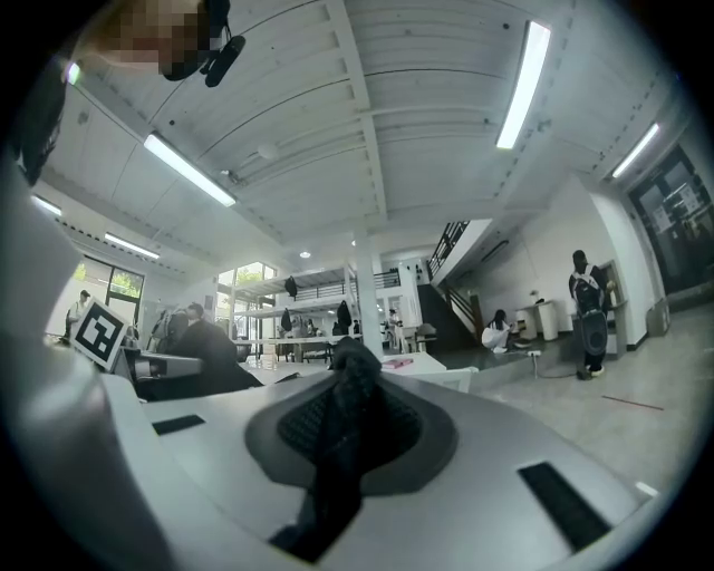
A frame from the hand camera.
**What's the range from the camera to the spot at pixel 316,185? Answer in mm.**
1944 millimeters

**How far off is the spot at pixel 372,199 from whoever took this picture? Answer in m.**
2.291 meters

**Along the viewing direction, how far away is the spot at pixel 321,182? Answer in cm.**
190.0 centimeters

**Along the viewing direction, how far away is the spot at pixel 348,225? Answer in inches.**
104.4 inches

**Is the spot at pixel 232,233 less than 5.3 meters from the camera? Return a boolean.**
true

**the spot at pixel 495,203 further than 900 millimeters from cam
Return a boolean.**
true

